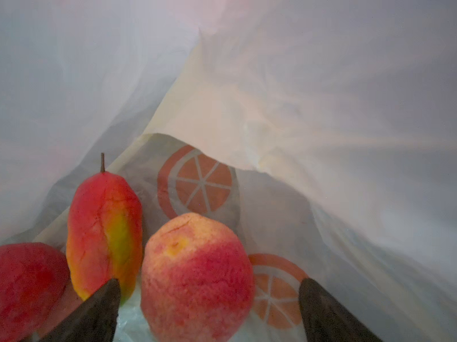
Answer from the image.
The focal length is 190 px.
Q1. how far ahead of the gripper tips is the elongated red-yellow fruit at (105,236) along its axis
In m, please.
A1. To be level with the elongated red-yellow fruit at (105,236), the gripper must still advance 0.024 m.

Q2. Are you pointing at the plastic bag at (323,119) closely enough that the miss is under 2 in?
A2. No

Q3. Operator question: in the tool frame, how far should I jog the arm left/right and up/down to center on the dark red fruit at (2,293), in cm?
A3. The sideways and vertical offset from the gripper's axis to the dark red fruit at (2,293) is 12.5 cm to the left and 2.3 cm down.

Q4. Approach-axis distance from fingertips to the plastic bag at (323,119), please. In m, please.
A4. In the gripper's forward direction, the gap from the tips to the plastic bag at (323,119) measures 0.088 m.

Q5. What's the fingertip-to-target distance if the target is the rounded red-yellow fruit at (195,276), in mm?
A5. The rounded red-yellow fruit at (195,276) lies roughly 10 mm from the fingertips.

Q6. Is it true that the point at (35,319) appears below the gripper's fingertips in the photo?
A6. Yes.

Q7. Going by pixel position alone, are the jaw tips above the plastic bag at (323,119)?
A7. No.

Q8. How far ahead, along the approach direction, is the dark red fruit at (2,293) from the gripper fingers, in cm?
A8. Along the tool axis, the dark red fruit at (2,293) sits beyond the tool tip by 1.0 cm.

